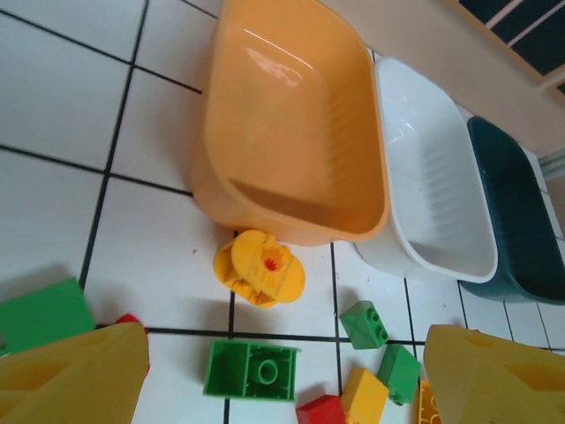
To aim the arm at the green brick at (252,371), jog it 0.019 m left and 0.106 m down.
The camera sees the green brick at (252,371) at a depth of 0.210 m.
